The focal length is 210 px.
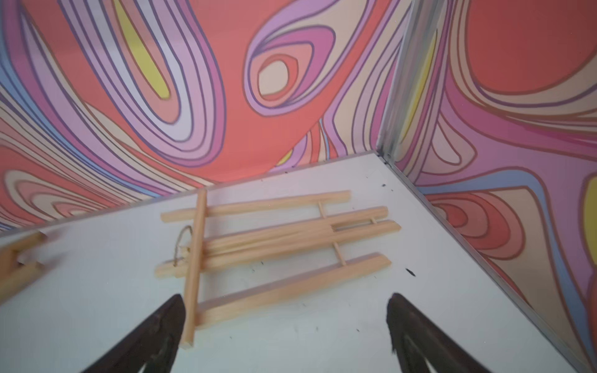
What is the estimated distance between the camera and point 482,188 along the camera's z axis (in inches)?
13.22

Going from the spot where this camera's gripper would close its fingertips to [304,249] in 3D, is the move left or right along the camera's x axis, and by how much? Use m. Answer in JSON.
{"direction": "right", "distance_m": 0.024}

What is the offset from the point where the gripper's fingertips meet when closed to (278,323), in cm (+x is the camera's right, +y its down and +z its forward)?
(-1.4, 11.5, 17.5)

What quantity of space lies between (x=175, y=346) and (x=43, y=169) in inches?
20.43

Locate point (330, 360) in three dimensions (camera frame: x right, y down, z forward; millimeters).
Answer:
(48, 187, 241)

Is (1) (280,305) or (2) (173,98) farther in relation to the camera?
(2) (173,98)

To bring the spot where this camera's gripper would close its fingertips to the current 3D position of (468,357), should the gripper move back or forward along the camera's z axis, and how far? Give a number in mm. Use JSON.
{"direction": "back", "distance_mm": 35}

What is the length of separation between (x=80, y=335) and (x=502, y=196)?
61.9 centimetres

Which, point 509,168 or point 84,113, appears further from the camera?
point 84,113

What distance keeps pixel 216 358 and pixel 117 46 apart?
1.407 ft

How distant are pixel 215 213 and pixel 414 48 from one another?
18.30 inches

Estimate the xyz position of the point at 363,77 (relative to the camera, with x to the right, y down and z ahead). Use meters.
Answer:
(0.152, -0.206, 0.422)

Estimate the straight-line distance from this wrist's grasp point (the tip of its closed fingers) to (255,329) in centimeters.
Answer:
21.5

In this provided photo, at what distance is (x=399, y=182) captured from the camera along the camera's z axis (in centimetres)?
42.9

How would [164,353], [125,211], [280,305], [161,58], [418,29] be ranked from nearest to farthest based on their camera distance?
[164,353] → [280,305] → [161,58] → [418,29] → [125,211]

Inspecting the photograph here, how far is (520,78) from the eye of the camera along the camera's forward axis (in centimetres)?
26.1

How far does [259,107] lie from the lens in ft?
1.359

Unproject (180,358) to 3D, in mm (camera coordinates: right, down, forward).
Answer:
(-131, 194, 253)

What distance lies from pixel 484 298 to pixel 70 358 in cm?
53.3

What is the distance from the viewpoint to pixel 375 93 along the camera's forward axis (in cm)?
44.9

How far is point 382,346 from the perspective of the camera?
24.7cm

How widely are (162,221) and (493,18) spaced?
0.591 meters

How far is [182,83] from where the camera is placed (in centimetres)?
36.2

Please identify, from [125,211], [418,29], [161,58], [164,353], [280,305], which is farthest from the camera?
[125,211]

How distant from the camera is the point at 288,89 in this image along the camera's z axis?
1.333ft

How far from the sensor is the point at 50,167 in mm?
390

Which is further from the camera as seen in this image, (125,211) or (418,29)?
(125,211)
